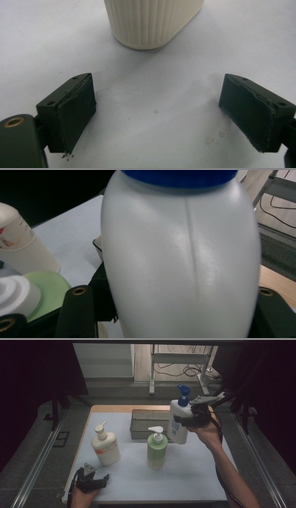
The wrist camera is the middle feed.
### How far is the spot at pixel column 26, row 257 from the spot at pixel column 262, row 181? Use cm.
254.1

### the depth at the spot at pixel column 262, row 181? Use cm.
193.1

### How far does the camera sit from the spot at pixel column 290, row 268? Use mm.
1134

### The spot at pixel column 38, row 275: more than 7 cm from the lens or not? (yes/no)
Yes.

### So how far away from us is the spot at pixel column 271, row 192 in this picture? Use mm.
1296

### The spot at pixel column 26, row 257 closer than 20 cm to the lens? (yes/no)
No.

